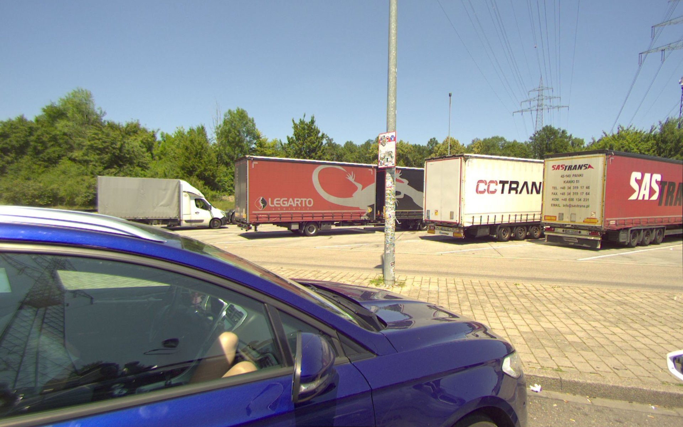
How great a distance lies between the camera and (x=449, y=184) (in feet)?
53.3

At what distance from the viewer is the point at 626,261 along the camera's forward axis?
38.1 feet

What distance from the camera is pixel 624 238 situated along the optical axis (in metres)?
15.9

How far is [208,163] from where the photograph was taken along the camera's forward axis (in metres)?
37.0

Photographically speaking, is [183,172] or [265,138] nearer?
[183,172]

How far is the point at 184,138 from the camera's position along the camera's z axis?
1483 inches

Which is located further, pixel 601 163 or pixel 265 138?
pixel 265 138

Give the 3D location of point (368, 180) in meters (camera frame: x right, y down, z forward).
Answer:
(1.46, -2.04, 20.89)

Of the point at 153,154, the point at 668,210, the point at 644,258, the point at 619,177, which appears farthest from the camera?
the point at 153,154

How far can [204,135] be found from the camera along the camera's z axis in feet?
144

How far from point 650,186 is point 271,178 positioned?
18239mm

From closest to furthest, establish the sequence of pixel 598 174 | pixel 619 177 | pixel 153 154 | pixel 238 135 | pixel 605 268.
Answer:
pixel 605 268 < pixel 598 174 < pixel 619 177 < pixel 238 135 < pixel 153 154

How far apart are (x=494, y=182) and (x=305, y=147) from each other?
30441 mm

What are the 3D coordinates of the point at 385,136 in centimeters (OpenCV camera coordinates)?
(77, -142, 647)

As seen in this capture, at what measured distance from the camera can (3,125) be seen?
41.1m

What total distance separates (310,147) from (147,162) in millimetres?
18652

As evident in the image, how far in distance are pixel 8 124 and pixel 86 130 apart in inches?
279

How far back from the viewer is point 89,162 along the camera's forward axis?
35182 millimetres

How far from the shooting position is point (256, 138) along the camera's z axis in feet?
137

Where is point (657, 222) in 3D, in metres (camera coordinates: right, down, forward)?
(15.33, 0.28, 17.13)

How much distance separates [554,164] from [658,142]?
1215 inches

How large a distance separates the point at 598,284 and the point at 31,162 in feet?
162
